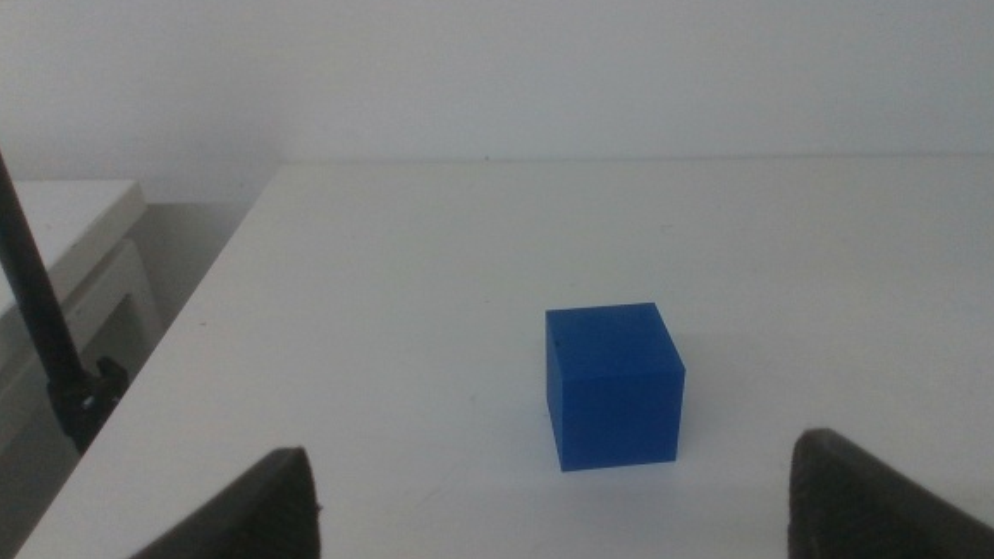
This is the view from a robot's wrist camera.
In the gripper's forward direction, the gap from the tips to the blue cube at [613, 358] measures 0.19 m.
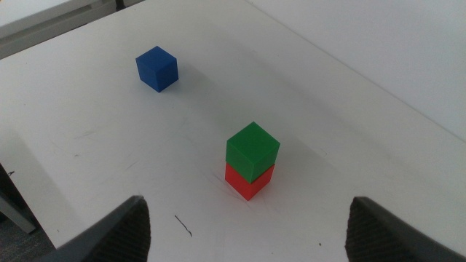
In the gripper's forward direction, the gap from the tips to the green cube at [253, 146] measures 0.28 m.
